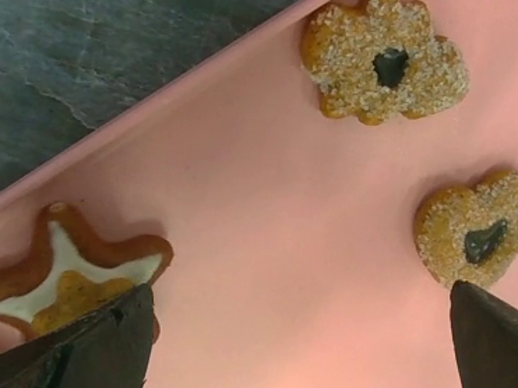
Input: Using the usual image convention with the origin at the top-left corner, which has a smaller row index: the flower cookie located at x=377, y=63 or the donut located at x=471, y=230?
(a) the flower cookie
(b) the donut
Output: a
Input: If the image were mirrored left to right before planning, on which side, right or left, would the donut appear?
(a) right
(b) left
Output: b
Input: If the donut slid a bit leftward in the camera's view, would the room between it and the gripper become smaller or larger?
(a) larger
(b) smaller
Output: b
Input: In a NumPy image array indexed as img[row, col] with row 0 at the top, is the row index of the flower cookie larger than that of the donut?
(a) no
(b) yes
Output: a
